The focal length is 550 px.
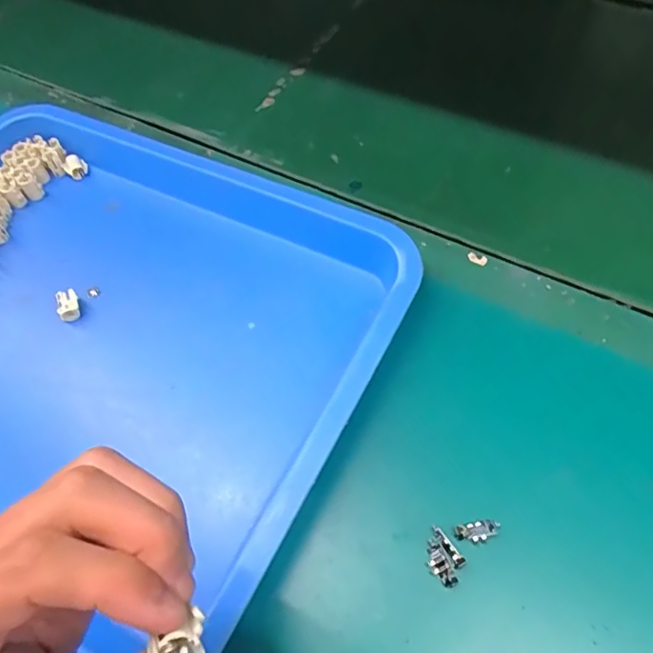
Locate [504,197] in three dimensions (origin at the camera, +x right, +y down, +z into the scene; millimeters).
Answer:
(153, -111, 473)

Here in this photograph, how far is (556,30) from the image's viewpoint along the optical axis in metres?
0.73

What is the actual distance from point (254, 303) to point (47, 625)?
0.27 metres

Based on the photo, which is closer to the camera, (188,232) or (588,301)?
(588,301)

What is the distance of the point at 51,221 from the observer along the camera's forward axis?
490mm

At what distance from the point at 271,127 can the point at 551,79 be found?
18.54 inches

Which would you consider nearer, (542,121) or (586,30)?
(586,30)

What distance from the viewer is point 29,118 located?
529 mm

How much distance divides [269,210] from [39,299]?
0.645 feet

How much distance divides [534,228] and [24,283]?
16.63 inches

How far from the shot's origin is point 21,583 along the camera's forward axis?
144 mm

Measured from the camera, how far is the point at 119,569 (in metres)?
0.15

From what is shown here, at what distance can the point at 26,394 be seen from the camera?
1.364ft

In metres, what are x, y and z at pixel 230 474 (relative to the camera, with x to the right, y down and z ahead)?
(-0.062, 0.097, 0.358)

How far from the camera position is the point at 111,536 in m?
0.16

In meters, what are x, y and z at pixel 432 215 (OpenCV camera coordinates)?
(0.092, -0.096, 0.473)

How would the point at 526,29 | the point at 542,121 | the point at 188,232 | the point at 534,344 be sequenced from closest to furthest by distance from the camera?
the point at 534,344
the point at 188,232
the point at 526,29
the point at 542,121

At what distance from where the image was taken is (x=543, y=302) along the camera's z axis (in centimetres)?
41.0

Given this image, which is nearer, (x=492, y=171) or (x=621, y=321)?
(x=621, y=321)

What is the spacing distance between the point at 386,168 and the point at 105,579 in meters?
0.42

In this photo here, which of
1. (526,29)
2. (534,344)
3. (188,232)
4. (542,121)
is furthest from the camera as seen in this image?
(542,121)

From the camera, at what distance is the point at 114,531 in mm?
164
